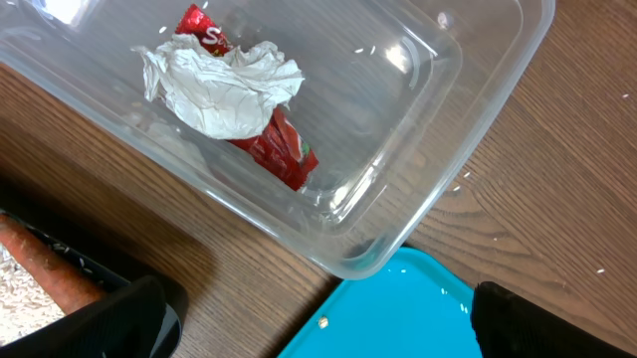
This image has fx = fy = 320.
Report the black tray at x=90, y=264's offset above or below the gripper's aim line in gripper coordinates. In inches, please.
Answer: You'd move 3.4 inches down.
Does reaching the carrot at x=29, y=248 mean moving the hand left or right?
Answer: It's left for the carrot at x=29, y=248.
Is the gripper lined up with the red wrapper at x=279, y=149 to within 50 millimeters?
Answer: Yes
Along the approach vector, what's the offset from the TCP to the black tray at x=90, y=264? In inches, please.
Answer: 4.5 inches or so.
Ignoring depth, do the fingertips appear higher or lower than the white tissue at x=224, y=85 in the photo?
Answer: The fingertips are lower in the photo.
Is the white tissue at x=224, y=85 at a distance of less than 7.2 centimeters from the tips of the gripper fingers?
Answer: No
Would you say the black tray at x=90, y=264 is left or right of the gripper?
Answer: I'd say left.
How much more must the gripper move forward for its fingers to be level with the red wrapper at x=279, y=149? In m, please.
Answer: 0.143 meters.
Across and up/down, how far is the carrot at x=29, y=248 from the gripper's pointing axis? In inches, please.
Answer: Move 8.1 inches left and 2.8 inches down.
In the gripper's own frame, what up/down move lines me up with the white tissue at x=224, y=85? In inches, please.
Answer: It's 1.5 inches up in the gripper's frame.
